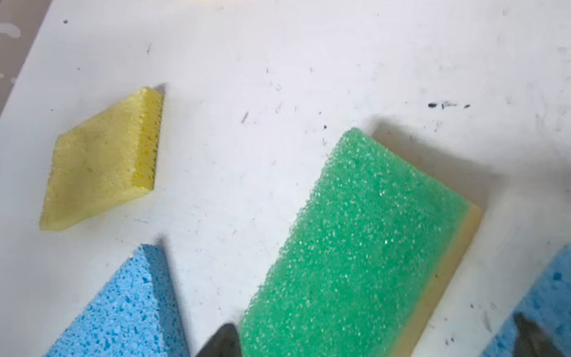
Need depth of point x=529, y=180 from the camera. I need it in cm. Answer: 14.9 cm
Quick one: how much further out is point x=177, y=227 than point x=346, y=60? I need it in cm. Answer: 6.7 cm
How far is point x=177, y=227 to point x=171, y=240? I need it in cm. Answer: 0.8 cm
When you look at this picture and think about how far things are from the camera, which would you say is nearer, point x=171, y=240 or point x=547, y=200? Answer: point x=547, y=200
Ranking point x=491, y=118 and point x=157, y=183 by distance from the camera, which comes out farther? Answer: point x=157, y=183
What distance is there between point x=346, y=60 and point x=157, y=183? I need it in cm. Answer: 16.7 cm
